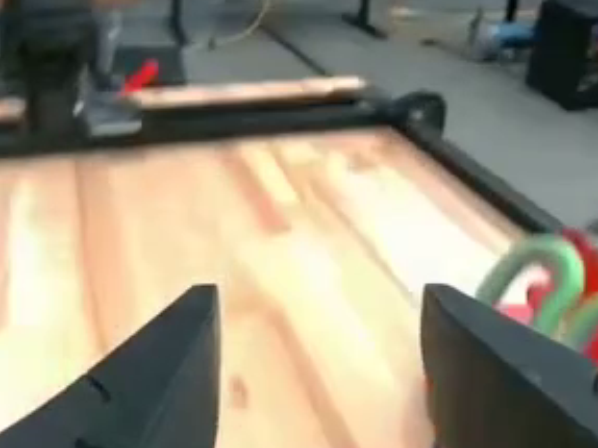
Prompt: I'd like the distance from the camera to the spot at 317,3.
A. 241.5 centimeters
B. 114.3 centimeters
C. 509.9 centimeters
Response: C. 509.9 centimeters

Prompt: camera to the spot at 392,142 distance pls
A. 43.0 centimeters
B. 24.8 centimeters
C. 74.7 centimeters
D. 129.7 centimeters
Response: C. 74.7 centimeters

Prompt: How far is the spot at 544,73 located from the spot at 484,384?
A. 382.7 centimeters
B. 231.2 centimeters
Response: A. 382.7 centimeters

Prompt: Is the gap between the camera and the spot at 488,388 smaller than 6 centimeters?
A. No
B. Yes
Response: A. No

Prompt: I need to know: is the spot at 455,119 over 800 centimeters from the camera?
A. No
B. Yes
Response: A. No

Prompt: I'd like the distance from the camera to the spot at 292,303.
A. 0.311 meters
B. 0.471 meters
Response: B. 0.471 meters

